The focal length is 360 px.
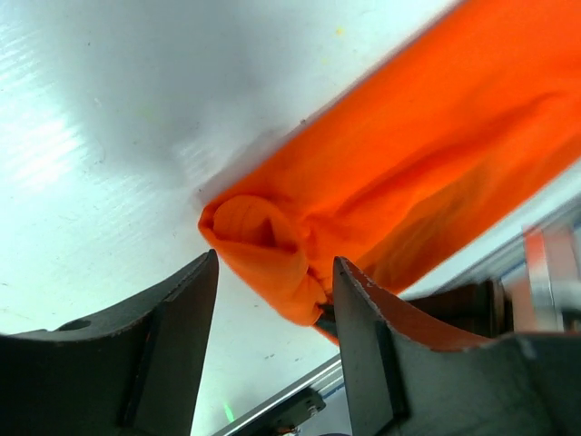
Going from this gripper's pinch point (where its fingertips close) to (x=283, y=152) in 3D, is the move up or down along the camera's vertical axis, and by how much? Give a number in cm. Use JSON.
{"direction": "up", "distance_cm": 5.2}

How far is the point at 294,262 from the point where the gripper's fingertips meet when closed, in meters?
0.06

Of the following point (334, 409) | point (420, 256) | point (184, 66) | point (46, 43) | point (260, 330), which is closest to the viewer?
point (46, 43)

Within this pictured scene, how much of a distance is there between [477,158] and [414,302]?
108 millimetres

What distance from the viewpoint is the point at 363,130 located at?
0.19 meters

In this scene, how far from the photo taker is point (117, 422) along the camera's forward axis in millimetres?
71

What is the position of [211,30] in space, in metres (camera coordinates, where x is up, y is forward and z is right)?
(0.072, 0.133, -0.029)

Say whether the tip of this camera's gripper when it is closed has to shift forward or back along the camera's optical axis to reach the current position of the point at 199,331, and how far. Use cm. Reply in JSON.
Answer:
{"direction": "back", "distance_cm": 2.9}

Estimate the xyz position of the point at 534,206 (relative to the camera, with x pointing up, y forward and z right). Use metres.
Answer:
(0.014, 0.360, 0.251)

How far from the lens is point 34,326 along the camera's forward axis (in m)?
0.18

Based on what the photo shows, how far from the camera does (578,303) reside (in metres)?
0.16

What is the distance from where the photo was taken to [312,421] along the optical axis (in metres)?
0.47

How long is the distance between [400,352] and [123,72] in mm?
131

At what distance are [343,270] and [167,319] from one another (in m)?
0.06

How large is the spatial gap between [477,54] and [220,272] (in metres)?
0.19

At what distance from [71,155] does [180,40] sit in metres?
0.06

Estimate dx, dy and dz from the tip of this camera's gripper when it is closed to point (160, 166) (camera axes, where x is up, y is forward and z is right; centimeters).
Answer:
(4.2, 1.0, -5.2)

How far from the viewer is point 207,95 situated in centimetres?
14.8

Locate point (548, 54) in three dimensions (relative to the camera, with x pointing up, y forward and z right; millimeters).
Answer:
(98, 208, 153)

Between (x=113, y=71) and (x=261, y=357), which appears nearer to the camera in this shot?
(x=113, y=71)

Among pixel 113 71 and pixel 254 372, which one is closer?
pixel 113 71

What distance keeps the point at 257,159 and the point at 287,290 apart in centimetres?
8.6

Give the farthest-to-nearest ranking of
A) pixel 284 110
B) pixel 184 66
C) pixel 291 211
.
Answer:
pixel 291 211
pixel 284 110
pixel 184 66

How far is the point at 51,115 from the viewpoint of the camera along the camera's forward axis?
0.13m

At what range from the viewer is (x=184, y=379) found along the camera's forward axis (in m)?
0.11

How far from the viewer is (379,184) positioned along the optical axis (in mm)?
222

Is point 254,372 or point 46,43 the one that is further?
point 254,372
